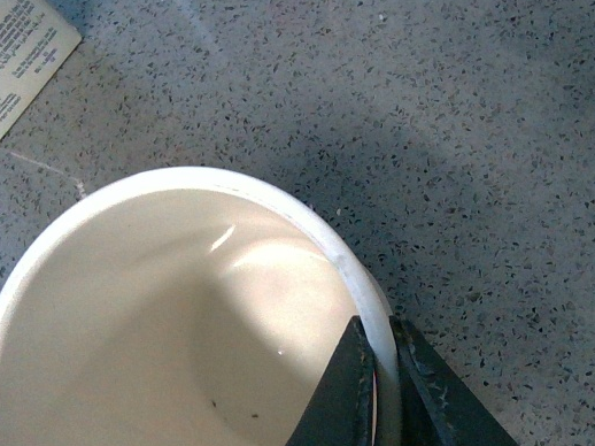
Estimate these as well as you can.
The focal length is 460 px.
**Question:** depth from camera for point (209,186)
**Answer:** Point (209,186) sits about 0.093 metres away.

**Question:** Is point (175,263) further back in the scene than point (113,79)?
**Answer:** no

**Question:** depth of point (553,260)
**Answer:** Estimated at 0.170 metres.

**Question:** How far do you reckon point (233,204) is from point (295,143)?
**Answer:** 0.106 metres

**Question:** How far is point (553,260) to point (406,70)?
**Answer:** approx 0.102 metres

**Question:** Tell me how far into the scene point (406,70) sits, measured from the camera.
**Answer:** 0.203 metres from the camera.

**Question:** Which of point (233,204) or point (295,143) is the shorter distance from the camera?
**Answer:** It looks like point (233,204) is nearer.

